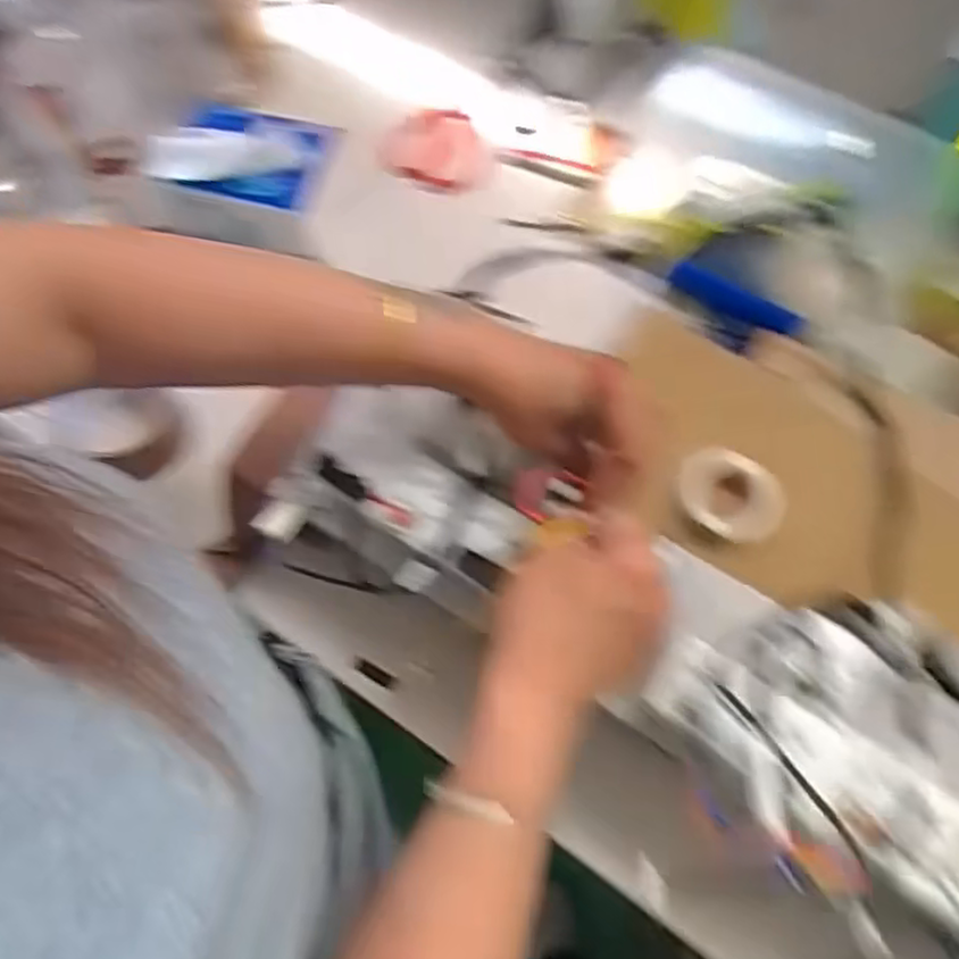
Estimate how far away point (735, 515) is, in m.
0.526
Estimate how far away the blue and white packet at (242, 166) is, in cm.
61.4
